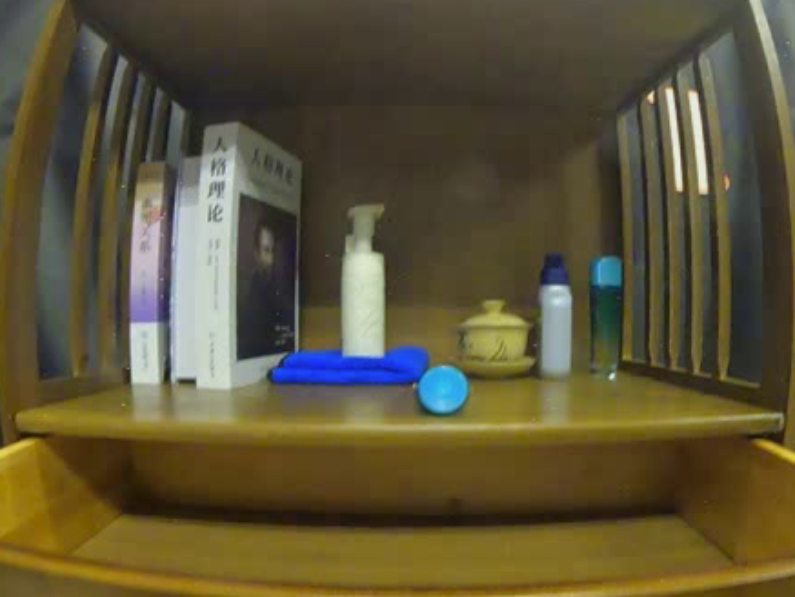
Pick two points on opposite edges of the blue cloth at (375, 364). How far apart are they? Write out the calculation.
True size: about 13.7 cm
Opposite edges: (279, 364), (428, 364)
Apparent size = 428 - 279 = 149 px
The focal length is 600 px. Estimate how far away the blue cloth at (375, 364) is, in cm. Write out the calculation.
Distance = focal length * true size / apparent size = 600 * 13.7 / 149 = 55.2 cm
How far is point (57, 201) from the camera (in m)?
0.833
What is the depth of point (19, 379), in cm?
33.3
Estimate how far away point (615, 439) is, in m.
0.345
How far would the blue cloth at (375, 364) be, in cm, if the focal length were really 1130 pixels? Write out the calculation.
Distance = focal length * true size / apparent size = 1130 * 13.7 / 149 = 103.9 cm
